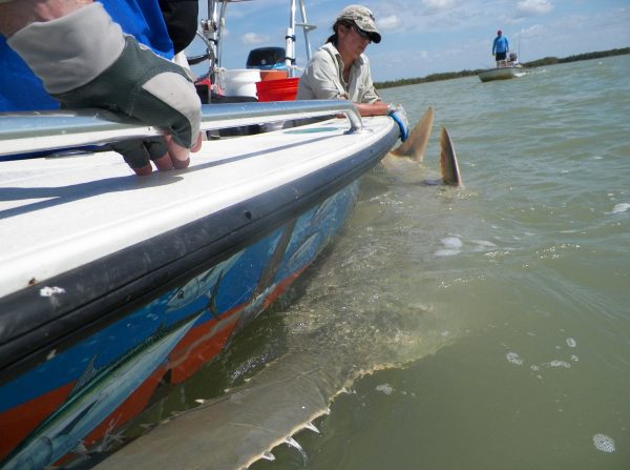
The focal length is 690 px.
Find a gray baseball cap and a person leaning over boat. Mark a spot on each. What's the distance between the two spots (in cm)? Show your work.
Gray baseball cap: at (361, 20), depth: about 425.3 cm
Person leaning over boat: at (349, 67), depth: about 462.2 cm
Offset in the image plane: about 21.2 cm
Depth offset = 462.2 - 425.3 = 36.9 cm
Total distance = sqrt(offset in the image plane^2 + depth offset^2) = sqrt(21.2^2 + 36.9^2) = 42.6 cm
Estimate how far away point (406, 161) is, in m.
5.314
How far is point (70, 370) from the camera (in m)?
2.116
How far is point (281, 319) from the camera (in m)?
2.864
